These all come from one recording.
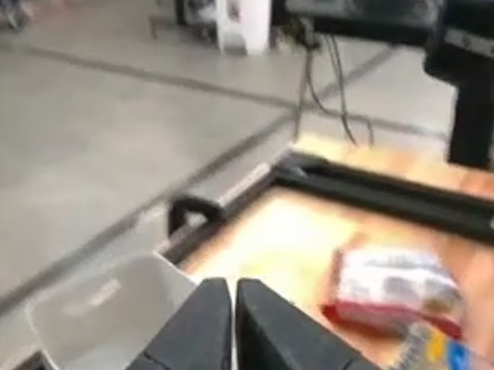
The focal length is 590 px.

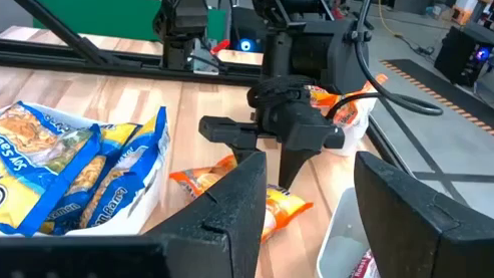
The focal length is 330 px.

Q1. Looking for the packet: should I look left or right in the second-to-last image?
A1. right

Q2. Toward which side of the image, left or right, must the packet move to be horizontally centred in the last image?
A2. right

